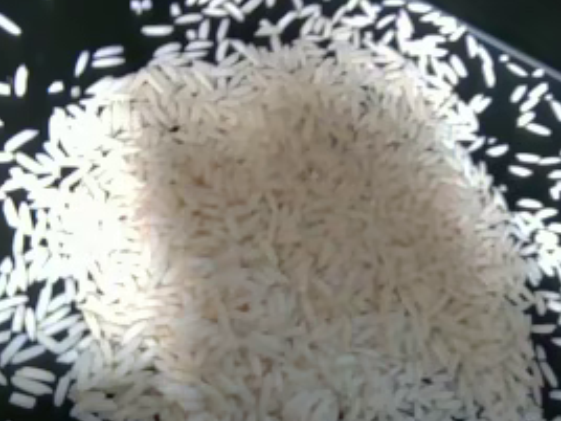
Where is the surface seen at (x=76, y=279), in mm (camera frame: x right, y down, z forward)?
(-39, 14, 142)

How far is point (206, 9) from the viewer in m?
0.168

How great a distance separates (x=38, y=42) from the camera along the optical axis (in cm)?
15.8

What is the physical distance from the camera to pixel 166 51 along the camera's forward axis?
0.531 ft

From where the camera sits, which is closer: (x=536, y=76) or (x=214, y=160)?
(x=214, y=160)

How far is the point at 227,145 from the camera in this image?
0.511 feet

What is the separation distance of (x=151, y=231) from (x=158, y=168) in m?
0.014

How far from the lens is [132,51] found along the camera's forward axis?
0.161 metres

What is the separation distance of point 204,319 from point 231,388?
15mm

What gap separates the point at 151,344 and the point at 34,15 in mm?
77

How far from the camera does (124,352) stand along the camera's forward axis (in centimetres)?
13.8

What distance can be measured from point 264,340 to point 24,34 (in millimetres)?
84

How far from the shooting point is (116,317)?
140 millimetres

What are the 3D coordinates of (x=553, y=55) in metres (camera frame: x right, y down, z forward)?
(0.075, -0.043, 0.179)

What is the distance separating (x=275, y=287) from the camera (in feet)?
0.483

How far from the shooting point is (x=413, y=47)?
0.176 m

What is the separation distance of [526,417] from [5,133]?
12.8 centimetres

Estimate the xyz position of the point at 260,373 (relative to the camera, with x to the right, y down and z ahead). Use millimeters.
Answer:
(-4, 33, 140)

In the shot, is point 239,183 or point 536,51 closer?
point 239,183

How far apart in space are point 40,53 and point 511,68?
11.6 cm

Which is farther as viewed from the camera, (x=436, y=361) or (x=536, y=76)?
(x=536, y=76)
